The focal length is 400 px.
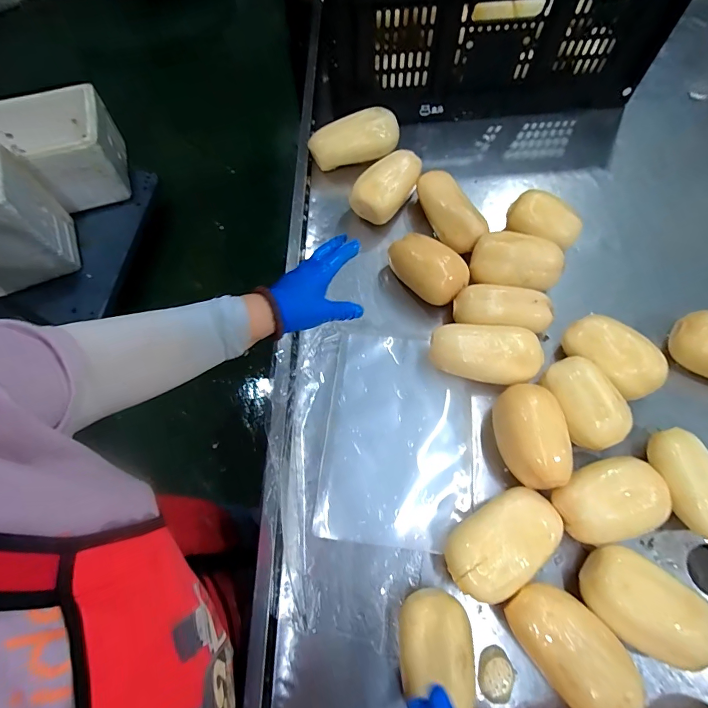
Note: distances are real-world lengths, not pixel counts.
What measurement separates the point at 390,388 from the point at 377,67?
1.908 feet

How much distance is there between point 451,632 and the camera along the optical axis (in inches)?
16.09

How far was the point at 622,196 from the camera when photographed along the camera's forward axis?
28.49 inches

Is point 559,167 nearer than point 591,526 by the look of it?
No

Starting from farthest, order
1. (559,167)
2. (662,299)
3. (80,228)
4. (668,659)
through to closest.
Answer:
(80,228)
(559,167)
(662,299)
(668,659)

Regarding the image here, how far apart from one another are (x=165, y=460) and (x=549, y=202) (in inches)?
48.97

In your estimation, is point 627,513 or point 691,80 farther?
point 691,80

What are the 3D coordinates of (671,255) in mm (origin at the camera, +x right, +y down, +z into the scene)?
(519, -161, 656)

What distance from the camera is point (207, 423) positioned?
1.341 meters

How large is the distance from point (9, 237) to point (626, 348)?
159.2 cm

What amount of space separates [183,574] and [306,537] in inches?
9.66

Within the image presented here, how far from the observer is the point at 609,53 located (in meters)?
0.723

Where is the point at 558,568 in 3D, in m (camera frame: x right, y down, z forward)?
(0.248, 0.259, 0.485)

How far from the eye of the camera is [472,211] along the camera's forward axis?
2.083 ft

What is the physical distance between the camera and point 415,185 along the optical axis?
0.691m

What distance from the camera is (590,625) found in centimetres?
41.5

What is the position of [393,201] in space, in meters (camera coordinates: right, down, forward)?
(0.065, -0.251, 0.660)

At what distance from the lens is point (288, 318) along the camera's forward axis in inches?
18.33

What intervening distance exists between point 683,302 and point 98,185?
172.5 cm

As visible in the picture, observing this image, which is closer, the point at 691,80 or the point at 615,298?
the point at 615,298

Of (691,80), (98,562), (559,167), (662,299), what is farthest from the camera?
(691,80)

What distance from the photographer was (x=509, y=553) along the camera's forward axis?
1.437 ft

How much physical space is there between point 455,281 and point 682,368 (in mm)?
353
